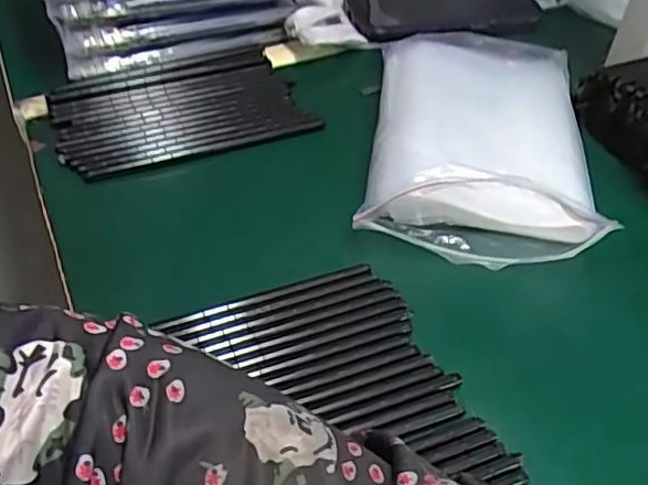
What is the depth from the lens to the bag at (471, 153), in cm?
43.7
